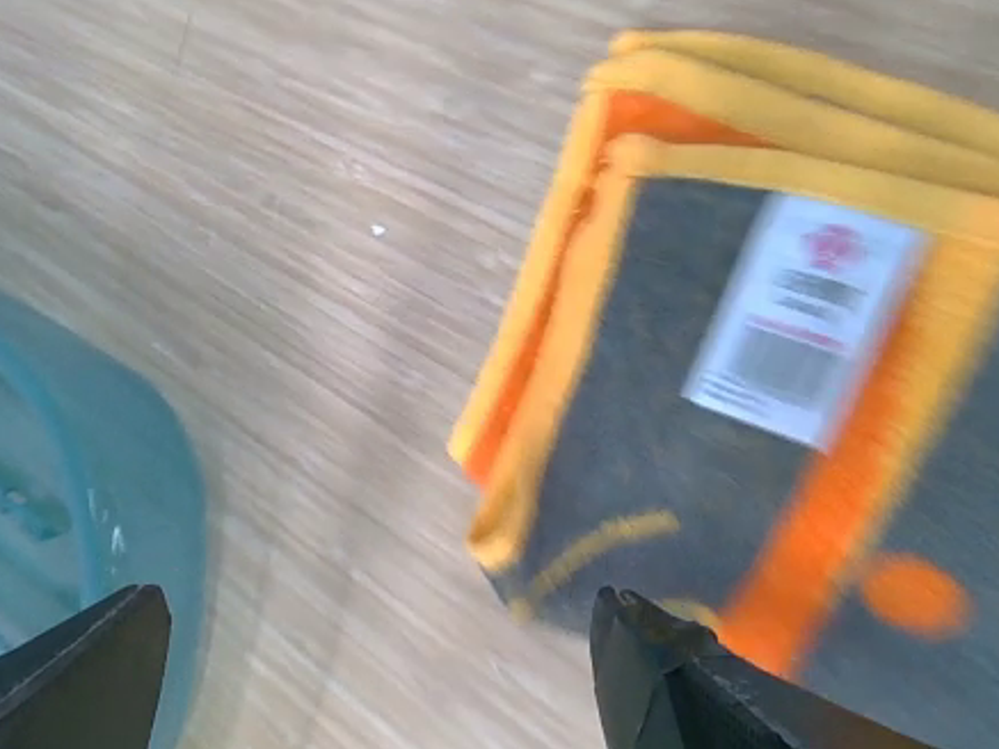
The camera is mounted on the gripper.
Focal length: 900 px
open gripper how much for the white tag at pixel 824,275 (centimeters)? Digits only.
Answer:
3.2
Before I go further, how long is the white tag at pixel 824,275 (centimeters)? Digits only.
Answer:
4.7
